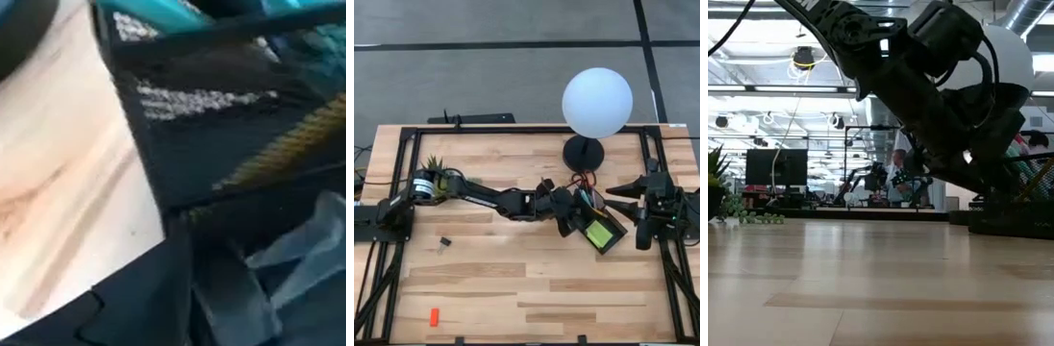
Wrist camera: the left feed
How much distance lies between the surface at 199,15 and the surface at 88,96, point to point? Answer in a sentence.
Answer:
The vector from the surface at 199,15 to the surface at 88,96 has a length of 0.124 m.
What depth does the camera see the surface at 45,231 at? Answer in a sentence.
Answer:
The distance between the lens and the surface at 45,231 is 0.181 m.
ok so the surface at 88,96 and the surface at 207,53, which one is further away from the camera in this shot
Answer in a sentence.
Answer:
Of the surface at 88,96 and the surface at 207,53, the camera is farther from the surface at 88,96.
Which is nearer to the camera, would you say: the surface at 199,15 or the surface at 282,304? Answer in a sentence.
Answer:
The surface at 199,15 and the surface at 282,304 differ in depth, and the closer of them is the surface at 199,15.
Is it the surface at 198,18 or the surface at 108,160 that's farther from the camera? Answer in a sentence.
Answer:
Comparing the surface at 198,18 with the surface at 108,160, the object at greater depth is the surface at 108,160.
